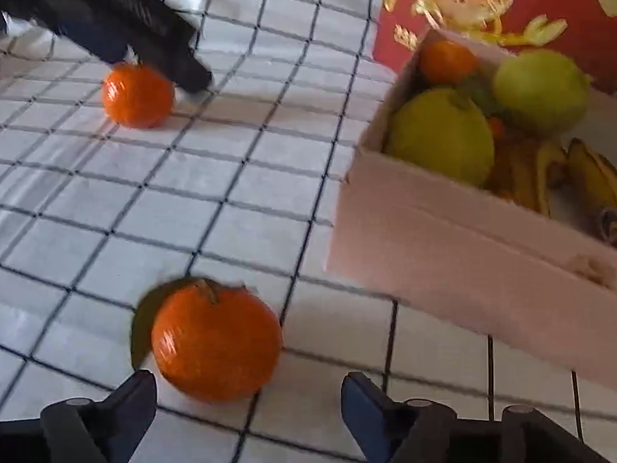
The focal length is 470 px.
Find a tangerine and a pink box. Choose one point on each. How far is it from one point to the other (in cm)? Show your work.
Tangerine: at (215, 338), depth ≈ 14.7 cm
Pink box: at (475, 259), depth ≈ 16.7 cm
Offset across the image ≈ 10.3 cm
Depth offset = 16.7 − 14.7 = 2.0 cm
Distance = √(offset across the image² + depth offset²) = √(10.3² + 2.0²) = 10.5 cm
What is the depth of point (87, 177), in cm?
25.9
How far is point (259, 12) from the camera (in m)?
0.366
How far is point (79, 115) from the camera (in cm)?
30.9
